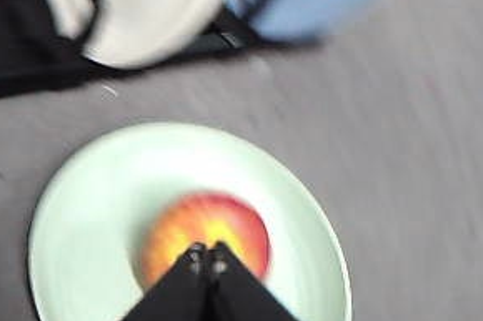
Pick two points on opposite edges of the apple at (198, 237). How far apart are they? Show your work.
Actual span: about 7.1 cm
Edge pixels: (146, 241), (267, 232)
Apparent span = sqrt((267 - 146)^2 + (241 - 232)^2) = 121 px
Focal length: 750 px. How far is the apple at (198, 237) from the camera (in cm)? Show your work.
Depth = focal length * actual span / apparent span = 750 * 7.1 / 121 = 44.0 cm
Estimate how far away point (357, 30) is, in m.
0.668
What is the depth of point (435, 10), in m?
0.720
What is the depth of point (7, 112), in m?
0.504
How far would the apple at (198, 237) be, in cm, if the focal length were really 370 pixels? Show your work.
Depth = focal length * actual span / apparent span = 370 * 7.1 / 121 = 21.7 cm
